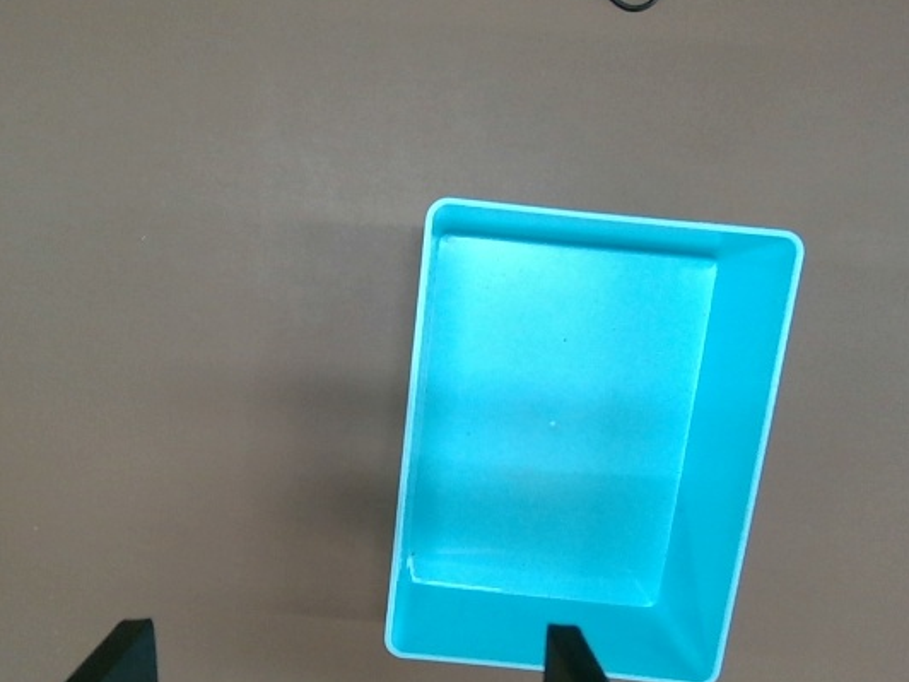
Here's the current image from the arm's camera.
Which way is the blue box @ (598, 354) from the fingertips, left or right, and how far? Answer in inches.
Right by 6.8 in.
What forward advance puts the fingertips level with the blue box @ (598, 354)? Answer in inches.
14.7 in.
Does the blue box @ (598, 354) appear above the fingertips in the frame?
Yes.
